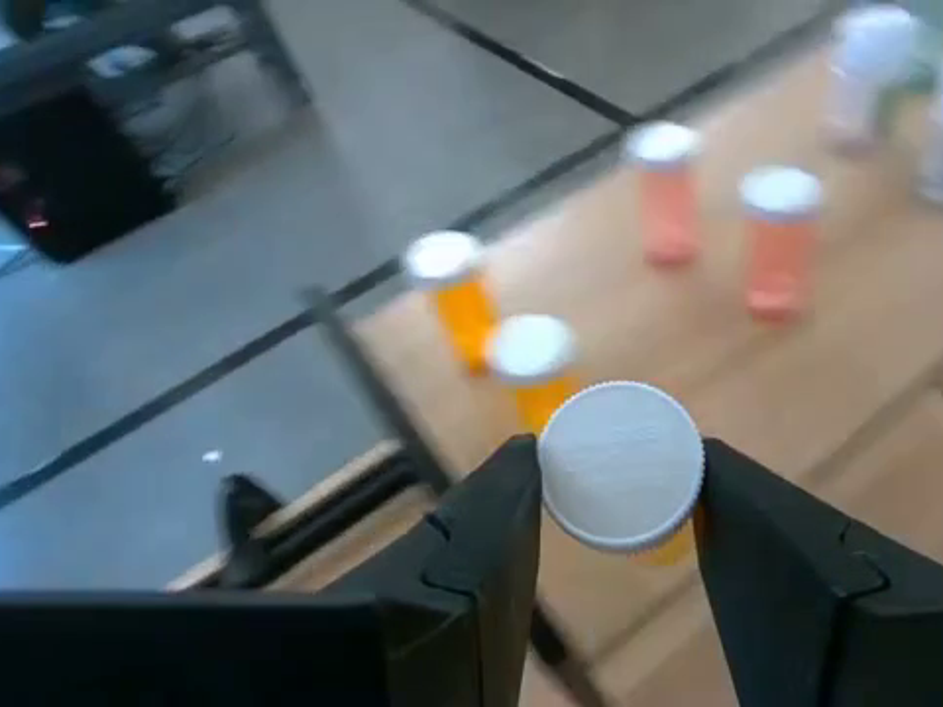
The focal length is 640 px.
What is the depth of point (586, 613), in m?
0.211
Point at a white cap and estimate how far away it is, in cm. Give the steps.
Pixel: (617, 442)
Edges: (621, 381), (621, 550)
Apparent size = 550 - 381 = 169 px
Real size ≈ 2.8 cm
Depth = focal length · real size / apparent size = 640 · 2.8 / 169 = 10.6 cm
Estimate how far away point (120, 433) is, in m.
1.689
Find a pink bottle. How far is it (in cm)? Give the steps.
Pixel: (780, 189)
Edges: (781, 167), (781, 319)
Apparent size = 319 - 167 = 152 px
Real size ≈ 6.2 cm
Depth = focal length · real size / apparent size = 640 · 6.2 / 152 = 26.1 cm
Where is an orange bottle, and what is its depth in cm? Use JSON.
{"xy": [443, 256], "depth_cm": 24.4}
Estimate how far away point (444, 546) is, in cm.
6.7
